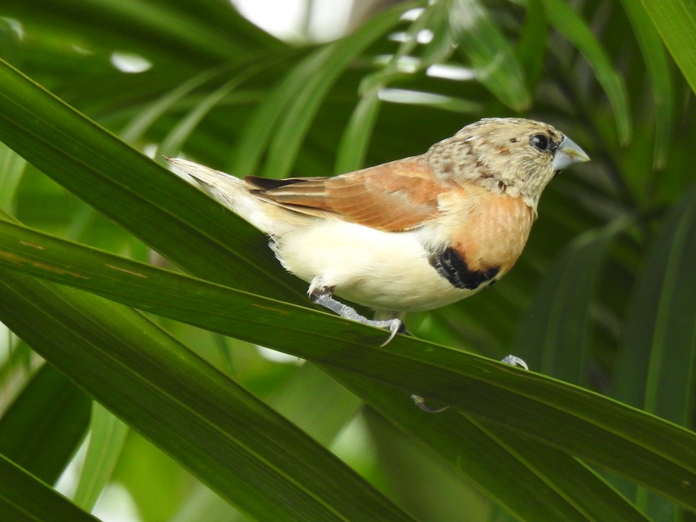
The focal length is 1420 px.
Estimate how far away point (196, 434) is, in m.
0.282
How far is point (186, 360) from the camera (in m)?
0.280
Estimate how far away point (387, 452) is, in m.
0.497
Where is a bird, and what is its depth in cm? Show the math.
Location: (403, 217)
Opposite edges: (271, 243), (584, 160)
Size in the image = sqrt((584 - 271)^2 + (243 - 160)^2) = 324 px
Physical size ≈ 8.5 cm
Distance from the camera = focal length * physical size / size in the image = 1420 * 8.5 / 324 = 37.3 cm
